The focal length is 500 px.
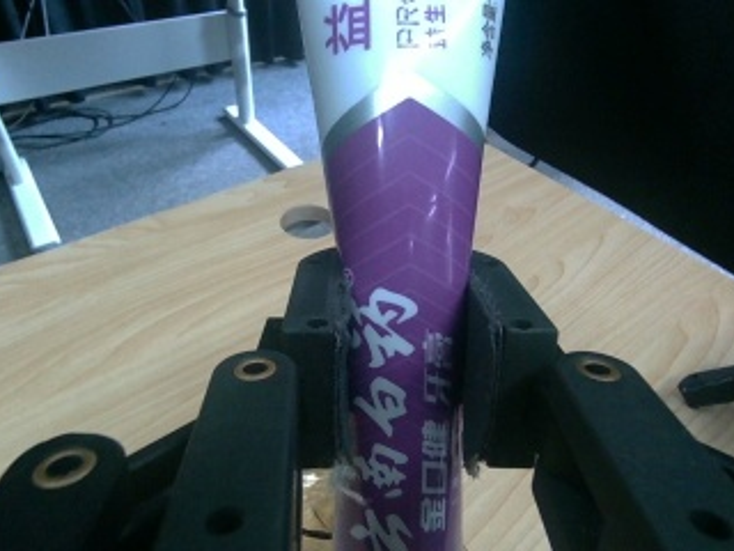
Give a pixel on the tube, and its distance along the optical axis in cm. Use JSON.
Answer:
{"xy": [404, 285], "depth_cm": 8.7}

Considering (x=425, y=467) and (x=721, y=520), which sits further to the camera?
(x=425, y=467)

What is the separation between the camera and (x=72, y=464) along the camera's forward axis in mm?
59

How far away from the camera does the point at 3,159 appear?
1.406 metres

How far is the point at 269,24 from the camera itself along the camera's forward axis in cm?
216.1

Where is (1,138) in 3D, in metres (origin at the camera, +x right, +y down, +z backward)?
(-1.038, -0.387, -1.368)

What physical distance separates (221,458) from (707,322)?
42.9 centimetres

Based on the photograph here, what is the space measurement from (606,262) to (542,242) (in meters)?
0.054

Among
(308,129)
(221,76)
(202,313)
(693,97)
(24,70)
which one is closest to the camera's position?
(202,313)

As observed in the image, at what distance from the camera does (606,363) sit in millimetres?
75

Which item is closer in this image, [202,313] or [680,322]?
[202,313]

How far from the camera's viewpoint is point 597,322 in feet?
1.231

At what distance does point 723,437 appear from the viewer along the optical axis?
0.311 meters

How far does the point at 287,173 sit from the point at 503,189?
21.6cm

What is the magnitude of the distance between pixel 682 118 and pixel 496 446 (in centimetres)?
87.2

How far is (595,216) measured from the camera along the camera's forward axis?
1.566 ft

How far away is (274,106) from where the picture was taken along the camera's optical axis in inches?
78.52

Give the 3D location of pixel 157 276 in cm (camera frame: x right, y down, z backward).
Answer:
(-16.1, 0.1, -37.7)
